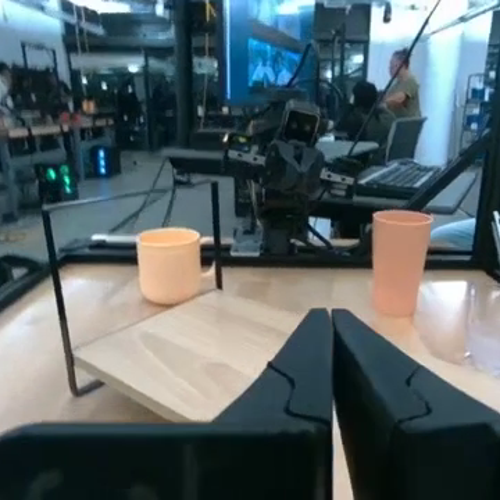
left or right: which way does the orange handled mug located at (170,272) go to reach the orange cup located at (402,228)?
=> right
Does the orange cup span less than 30 mm in width? Answer yes or no.
=> No.
